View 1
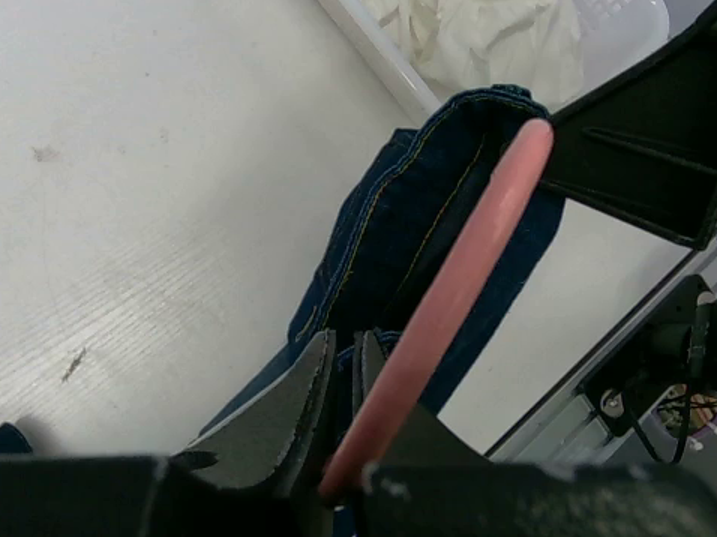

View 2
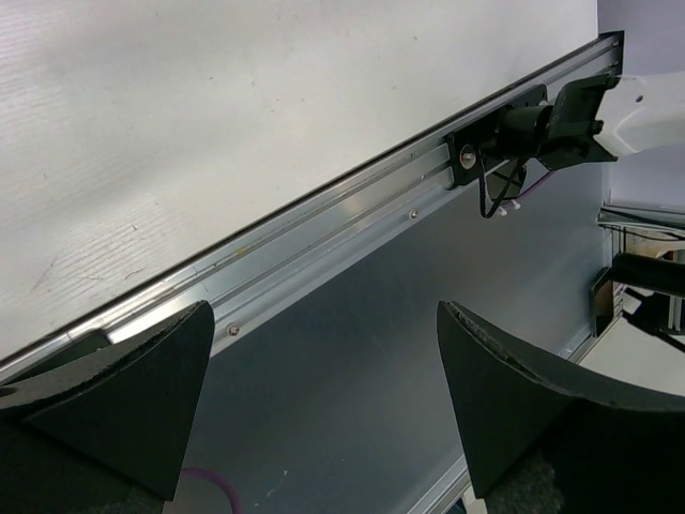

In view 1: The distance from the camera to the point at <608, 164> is 7.8 inches.
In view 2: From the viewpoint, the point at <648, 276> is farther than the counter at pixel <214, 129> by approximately 18.2 inches.
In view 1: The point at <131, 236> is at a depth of 19.5 inches.
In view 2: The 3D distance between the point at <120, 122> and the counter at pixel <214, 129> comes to 2.8 inches.
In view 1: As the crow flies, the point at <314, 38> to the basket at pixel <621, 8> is 11.8 inches.
